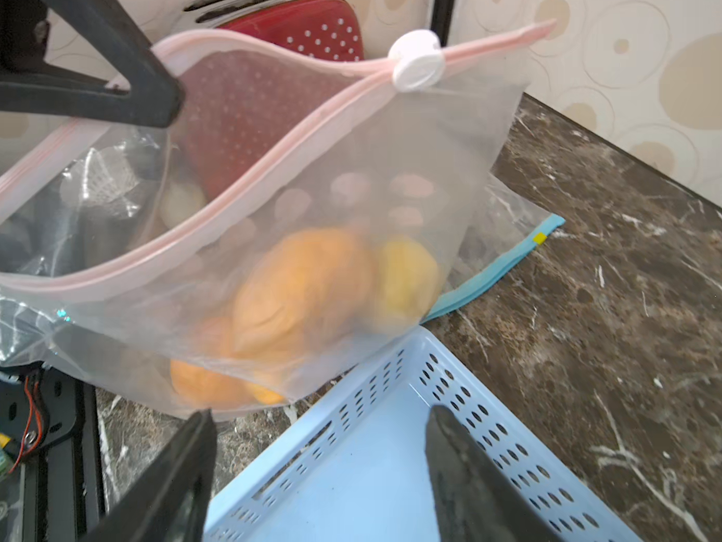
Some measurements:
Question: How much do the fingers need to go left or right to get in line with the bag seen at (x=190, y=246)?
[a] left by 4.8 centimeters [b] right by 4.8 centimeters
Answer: [a] left by 4.8 centimeters

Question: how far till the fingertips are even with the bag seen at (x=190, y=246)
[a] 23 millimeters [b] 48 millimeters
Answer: [b] 48 millimeters

